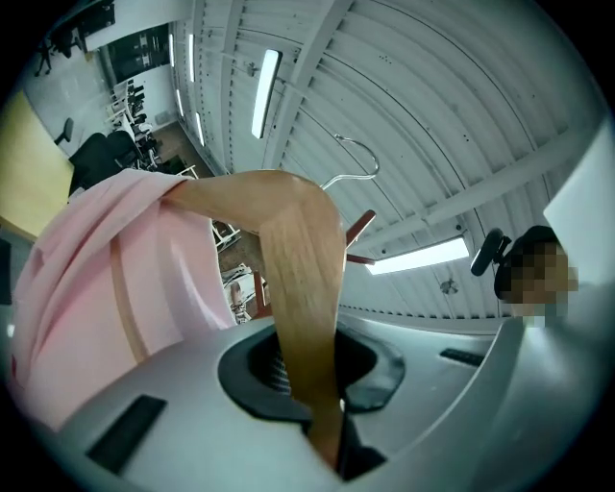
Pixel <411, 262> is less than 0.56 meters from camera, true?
No.
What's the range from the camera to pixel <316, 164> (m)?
1.84 meters.
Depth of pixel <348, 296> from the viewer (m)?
3.58 meters.
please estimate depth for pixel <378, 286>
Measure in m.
2.50 meters.
